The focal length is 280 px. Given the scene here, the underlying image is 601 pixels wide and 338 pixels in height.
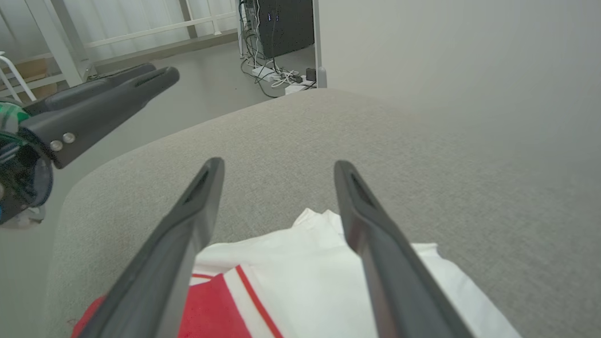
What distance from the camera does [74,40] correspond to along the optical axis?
7.578ft

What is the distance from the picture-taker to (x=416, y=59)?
0.686m

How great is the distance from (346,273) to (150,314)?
0.142 metres

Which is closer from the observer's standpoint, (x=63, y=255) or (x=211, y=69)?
(x=63, y=255)

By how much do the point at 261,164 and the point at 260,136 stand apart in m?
0.073

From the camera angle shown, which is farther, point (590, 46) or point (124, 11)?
point (124, 11)

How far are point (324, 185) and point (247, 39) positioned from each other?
2235 mm

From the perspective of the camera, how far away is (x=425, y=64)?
2.198ft

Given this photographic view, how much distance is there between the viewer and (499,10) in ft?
1.635

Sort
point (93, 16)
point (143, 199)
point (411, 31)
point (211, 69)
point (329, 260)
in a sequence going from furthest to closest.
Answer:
1. point (93, 16)
2. point (211, 69)
3. point (411, 31)
4. point (143, 199)
5. point (329, 260)

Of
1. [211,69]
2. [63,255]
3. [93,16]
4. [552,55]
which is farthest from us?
[93,16]

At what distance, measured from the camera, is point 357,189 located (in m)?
0.095

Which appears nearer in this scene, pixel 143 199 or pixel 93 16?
pixel 143 199

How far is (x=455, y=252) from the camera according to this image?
210 mm

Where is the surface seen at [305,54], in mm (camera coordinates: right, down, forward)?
(42, -951, 2265)

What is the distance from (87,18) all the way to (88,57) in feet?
1.169

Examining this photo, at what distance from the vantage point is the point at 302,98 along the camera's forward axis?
51.4cm

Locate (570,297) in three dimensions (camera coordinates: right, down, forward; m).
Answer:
(0.164, 0.078, 0.176)

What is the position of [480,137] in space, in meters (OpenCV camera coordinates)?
(0.222, -0.040, 0.354)

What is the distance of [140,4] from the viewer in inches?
100.55

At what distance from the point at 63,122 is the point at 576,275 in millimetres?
310

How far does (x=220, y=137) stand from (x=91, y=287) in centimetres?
23.8

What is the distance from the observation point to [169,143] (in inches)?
15.79
